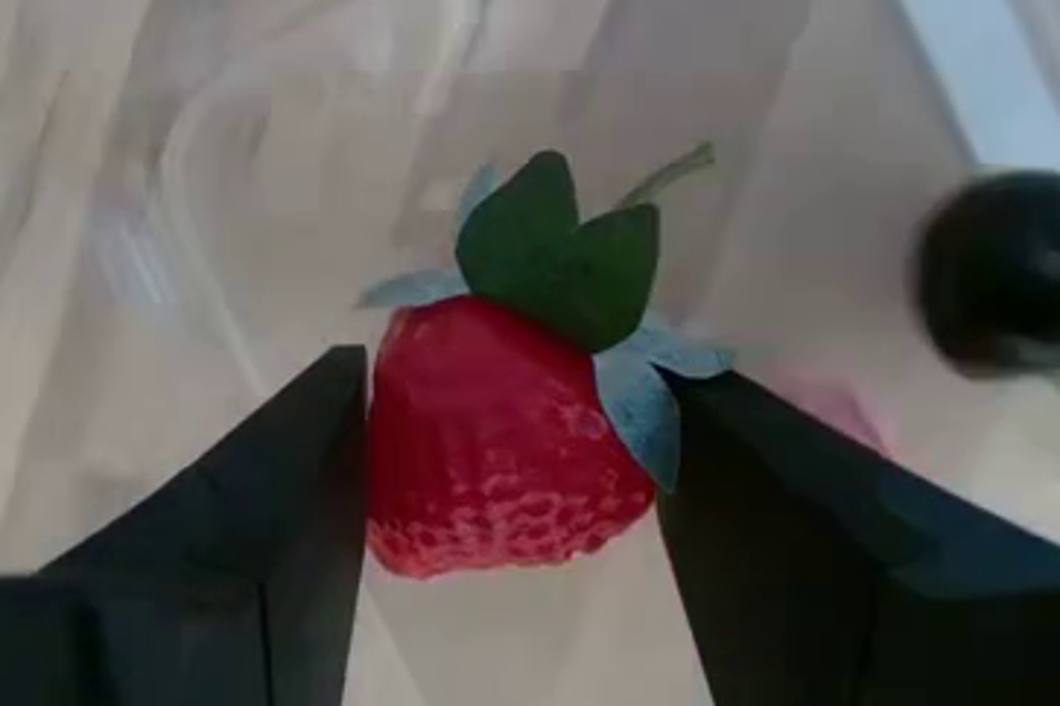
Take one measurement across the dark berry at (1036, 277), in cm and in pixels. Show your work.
Actual size ≈ 2.7 cm
Endpoints: (1036, 170), (1036, 374)
Size in pixels = 374 - 170 = 204 px
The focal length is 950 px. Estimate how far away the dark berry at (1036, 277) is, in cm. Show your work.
Depth = focal length × actual size / size in pixels = 950 × 2.7 / 204 = 12.6 cm
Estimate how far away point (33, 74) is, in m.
0.142
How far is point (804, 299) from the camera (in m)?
0.135
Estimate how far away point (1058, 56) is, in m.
0.129
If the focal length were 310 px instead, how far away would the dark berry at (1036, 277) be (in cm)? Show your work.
Depth = focal length × actual size / size in pixels = 310 × 2.7 / 204 = 4.1 cm
